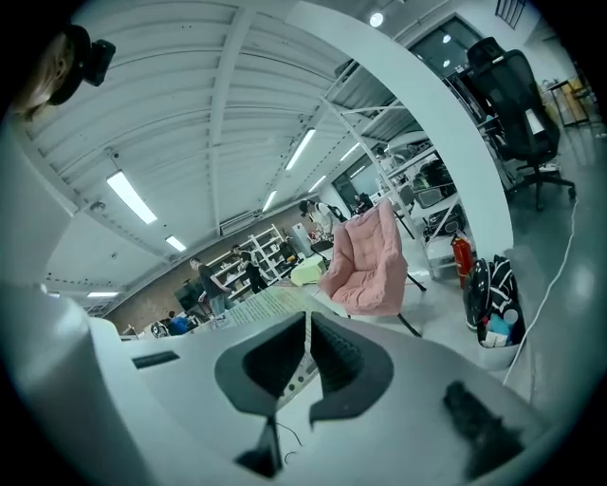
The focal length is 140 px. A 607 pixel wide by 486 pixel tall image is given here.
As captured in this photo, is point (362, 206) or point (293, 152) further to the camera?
point (362, 206)

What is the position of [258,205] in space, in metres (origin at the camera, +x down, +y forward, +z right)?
(-1.316, 4.939, -1.692)

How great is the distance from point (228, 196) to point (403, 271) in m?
4.00

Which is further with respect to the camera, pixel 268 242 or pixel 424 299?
pixel 268 242

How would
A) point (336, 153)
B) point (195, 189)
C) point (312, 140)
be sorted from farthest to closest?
point (336, 153), point (312, 140), point (195, 189)

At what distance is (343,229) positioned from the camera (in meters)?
1.37

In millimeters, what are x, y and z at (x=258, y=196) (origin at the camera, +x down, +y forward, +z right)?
(-1507, 4551, -1572)

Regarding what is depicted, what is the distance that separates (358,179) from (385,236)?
14.874 feet

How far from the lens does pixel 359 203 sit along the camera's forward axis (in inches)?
195.37

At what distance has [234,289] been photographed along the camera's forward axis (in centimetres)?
423.6

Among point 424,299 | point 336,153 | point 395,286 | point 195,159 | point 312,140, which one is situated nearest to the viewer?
point 395,286

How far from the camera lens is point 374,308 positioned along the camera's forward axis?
2.582 ft

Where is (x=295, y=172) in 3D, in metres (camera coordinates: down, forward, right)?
(-2.253, 4.363, -0.328)

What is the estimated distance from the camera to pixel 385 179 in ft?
3.19

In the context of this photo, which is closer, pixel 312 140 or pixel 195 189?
pixel 195 189

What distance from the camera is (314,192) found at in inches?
207.00

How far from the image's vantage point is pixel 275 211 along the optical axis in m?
5.12

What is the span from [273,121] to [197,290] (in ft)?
15.84

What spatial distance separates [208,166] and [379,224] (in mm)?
2752

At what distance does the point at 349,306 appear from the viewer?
0.90 metres

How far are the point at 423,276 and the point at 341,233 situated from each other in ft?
3.01

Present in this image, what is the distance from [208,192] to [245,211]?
7.131 ft

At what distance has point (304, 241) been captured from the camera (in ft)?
16.76
